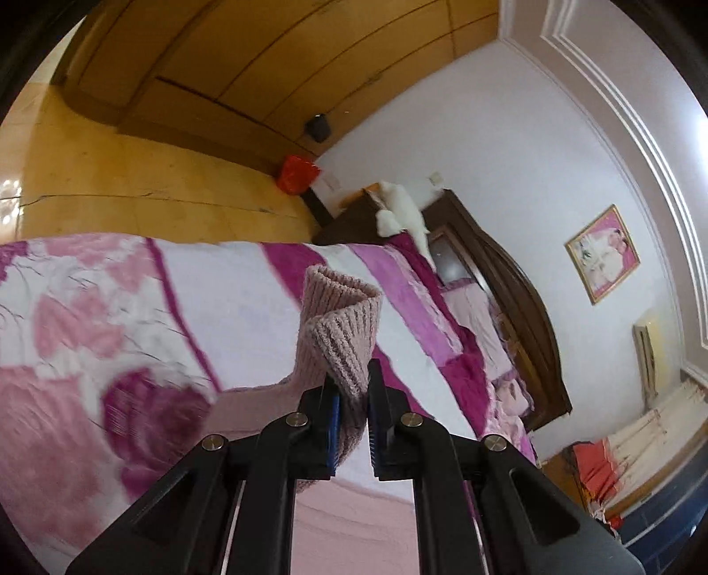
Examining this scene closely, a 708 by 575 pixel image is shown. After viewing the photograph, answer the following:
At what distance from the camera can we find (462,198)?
1.787 m

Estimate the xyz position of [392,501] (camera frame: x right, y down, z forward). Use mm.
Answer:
(47, 252, 264)

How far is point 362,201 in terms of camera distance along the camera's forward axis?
1676 millimetres

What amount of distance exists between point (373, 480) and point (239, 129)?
5.571ft

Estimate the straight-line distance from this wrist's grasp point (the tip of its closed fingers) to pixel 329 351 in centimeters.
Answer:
4.2

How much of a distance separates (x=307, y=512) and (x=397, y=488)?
0.159 metres

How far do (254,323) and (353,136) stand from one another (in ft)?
7.137

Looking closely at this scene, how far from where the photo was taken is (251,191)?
1.518 m

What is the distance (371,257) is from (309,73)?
121.1 centimetres

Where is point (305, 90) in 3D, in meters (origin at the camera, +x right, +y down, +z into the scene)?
(-0.290, -1.239, 1.271)

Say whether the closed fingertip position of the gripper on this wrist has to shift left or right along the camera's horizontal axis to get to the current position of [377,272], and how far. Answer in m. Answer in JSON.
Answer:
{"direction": "right", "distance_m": 0.076}

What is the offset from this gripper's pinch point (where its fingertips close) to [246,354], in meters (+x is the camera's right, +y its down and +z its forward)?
(-0.106, 0.022, 0.120)

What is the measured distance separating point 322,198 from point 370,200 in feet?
2.115

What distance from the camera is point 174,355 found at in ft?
0.600

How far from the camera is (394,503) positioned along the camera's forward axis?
0.862 ft

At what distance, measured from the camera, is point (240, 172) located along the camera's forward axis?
152.1 centimetres

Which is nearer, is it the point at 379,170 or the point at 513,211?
the point at 513,211

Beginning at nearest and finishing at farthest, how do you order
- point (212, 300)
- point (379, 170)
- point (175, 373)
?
point (175, 373)
point (212, 300)
point (379, 170)

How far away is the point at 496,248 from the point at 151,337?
1975 mm

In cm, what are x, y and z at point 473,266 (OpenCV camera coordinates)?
(82.9, -21.5, 175.7)

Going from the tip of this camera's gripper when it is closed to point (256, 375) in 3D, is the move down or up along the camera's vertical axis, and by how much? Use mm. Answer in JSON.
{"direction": "down", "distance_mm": 42}

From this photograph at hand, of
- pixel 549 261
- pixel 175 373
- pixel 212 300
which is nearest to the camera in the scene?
pixel 175 373

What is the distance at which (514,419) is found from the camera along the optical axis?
3.330 feet

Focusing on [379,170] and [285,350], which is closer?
[285,350]

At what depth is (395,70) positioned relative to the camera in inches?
56.73

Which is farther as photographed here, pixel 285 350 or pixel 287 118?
pixel 287 118

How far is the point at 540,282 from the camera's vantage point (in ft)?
5.483
